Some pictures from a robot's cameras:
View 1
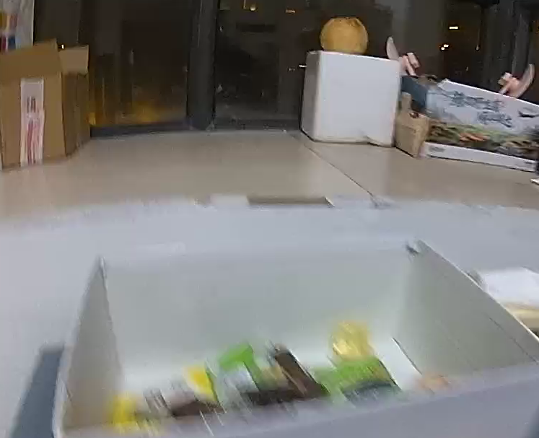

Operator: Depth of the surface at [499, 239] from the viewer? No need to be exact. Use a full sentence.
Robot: The scene depth at the surface at [499, 239] is 538 millimeters.
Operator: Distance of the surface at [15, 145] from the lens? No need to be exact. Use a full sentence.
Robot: The surface at [15, 145] appears at a camera distance of 694 millimeters.
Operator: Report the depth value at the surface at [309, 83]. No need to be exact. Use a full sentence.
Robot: The distance from the camera to the surface at [309, 83] comes out to 880 millimeters.
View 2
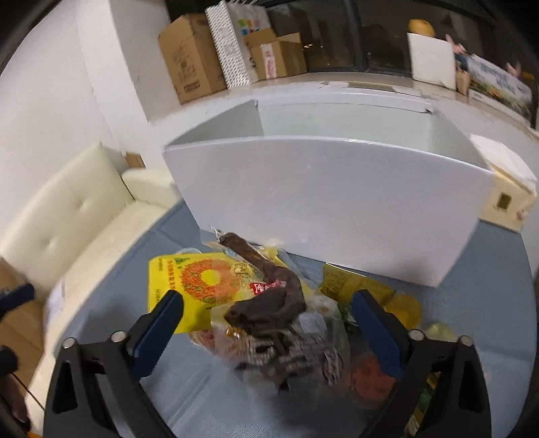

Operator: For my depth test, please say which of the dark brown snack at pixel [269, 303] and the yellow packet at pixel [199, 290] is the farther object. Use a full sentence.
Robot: Ranking the dark brown snack at pixel [269, 303] and the yellow packet at pixel [199, 290] by depth, the farther comes out as the yellow packet.
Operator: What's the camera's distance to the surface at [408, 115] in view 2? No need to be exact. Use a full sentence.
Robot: The z-distance from the camera to the surface at [408, 115] in view 2 is 199 millimeters.
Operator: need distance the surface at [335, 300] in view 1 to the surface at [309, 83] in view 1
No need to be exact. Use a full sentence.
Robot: A straight line from the surface at [335, 300] in view 1 to the surface at [309, 83] in view 1 would be 595 millimeters long.
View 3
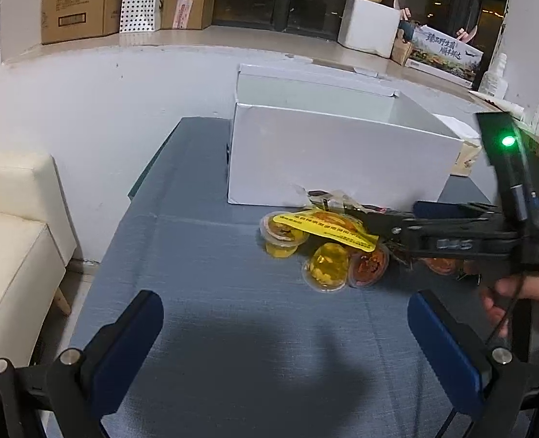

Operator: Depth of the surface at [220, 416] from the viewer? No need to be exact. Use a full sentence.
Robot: From the lens, the surface at [220, 416] is about 167 millimeters away.
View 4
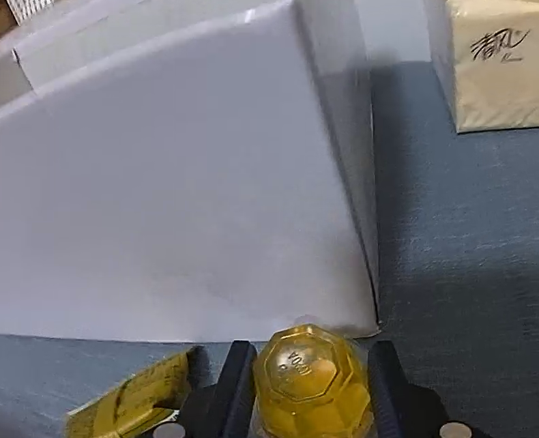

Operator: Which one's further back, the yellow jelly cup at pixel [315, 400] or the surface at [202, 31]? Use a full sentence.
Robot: When the yellow jelly cup at pixel [315, 400] and the surface at [202, 31] are compared by camera distance, the farther is the yellow jelly cup at pixel [315, 400].
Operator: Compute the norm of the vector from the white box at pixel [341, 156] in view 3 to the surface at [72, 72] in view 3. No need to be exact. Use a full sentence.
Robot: The Euclidean distance from the white box at pixel [341, 156] in view 3 to the surface at [72, 72] in view 3 measures 595 millimeters.
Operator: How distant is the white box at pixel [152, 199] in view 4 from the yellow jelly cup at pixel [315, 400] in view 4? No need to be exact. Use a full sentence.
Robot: Measured point to point, the yellow jelly cup at pixel [315, 400] in view 4 and the white box at pixel [152, 199] in view 4 are 70 millimeters apart.
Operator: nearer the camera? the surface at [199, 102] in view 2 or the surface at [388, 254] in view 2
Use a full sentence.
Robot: Of the surface at [199, 102] in view 2 and the surface at [388, 254] in view 2, the shallower in depth is the surface at [388, 254] in view 2.
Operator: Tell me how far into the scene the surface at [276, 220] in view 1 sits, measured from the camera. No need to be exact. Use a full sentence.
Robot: The camera is separated from the surface at [276, 220] in view 1 by 482 millimeters.
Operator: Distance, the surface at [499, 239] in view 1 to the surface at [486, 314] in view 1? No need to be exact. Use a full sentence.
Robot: The Euclidean distance from the surface at [499, 239] in view 1 to the surface at [486, 314] in view 1 measures 284 millimeters.
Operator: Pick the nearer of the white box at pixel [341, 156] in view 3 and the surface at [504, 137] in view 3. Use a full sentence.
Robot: Of the two, the white box at pixel [341, 156] in view 3 and the surface at [504, 137] in view 3, the one nearest the camera is the surface at [504, 137] in view 3.
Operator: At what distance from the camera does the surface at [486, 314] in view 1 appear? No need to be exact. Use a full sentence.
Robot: The z-distance from the camera to the surface at [486, 314] in view 1 is 298 millimeters.
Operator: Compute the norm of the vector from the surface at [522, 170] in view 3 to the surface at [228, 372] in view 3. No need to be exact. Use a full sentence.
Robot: The distance of the surface at [522, 170] in view 3 from the surface at [228, 372] in view 3 is about 250 millimeters.
